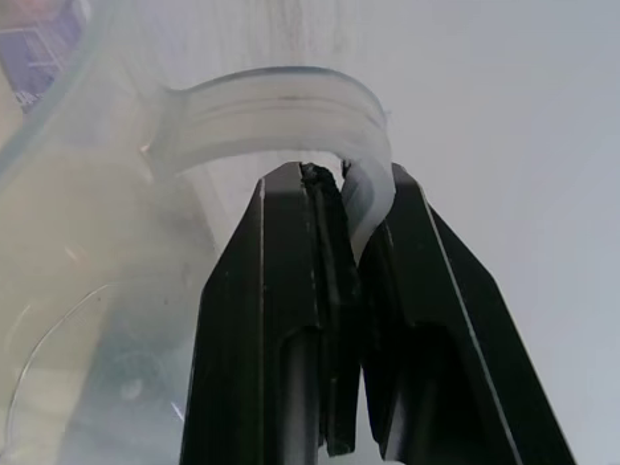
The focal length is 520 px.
Query: Along the viewing direction, how far away is the spot at (518, 342) (inches)? Leave out the unit.
Result: 2.7
Query: Along the viewing direction, how far away is the spot at (413, 220) (inches)? Leave out the unit.
Result: 2.8
Query: Along the viewing direction, how far away is the spot at (319, 43) (inches)? Leave out the unit.
Result: 24.4
Query: Along the viewing direction, how far away is the spot at (301, 191) (inches)? Leave out the unit.
Result: 2.8
Query: Along the viewing direction, how far away is the spot at (338, 81) (inches)? Leave out the unit.
Result: 2.8
Query: Along the viewing direction, how far away is the spot at (261, 15) (inches)? Leave out the unit.
Result: 24.6
